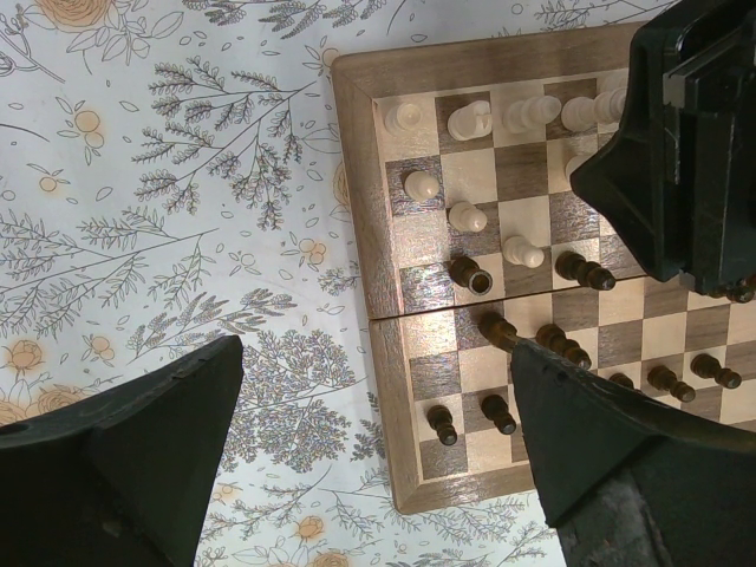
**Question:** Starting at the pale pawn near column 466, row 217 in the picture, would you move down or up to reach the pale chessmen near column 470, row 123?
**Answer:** up

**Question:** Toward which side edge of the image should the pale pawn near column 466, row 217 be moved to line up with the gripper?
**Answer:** left

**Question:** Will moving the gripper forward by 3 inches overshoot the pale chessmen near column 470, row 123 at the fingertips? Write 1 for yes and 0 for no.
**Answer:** 0

